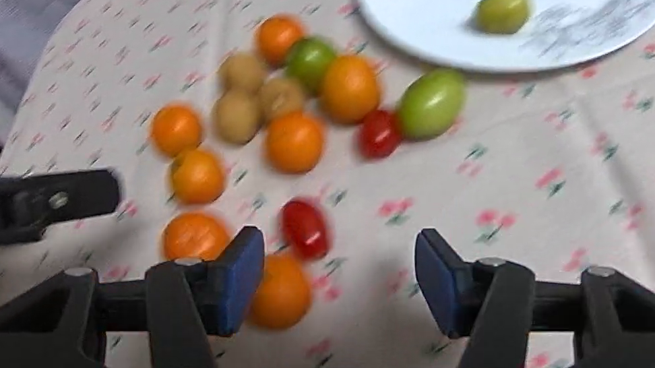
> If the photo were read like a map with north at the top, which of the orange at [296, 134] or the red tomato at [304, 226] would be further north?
the orange
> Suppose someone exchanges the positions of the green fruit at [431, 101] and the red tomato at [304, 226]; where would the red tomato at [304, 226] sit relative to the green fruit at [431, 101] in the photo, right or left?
right
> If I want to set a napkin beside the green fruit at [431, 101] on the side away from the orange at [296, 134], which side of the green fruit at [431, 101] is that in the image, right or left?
right
